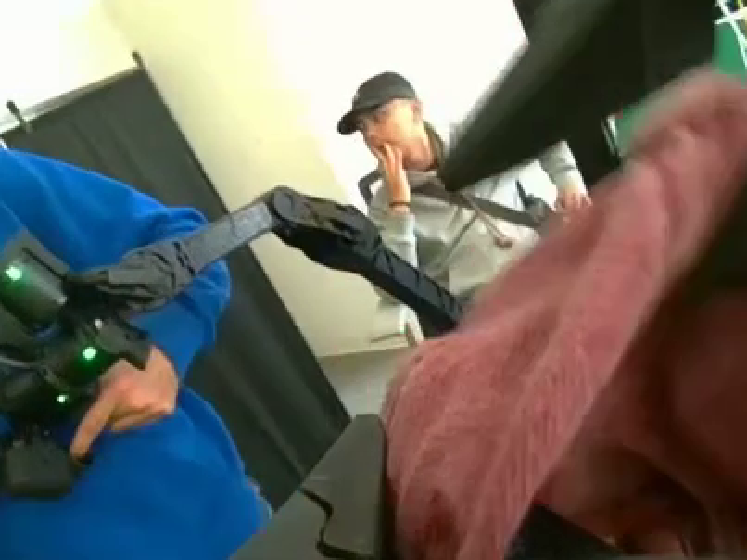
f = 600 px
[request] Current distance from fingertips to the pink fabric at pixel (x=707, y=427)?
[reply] 0.062 m.
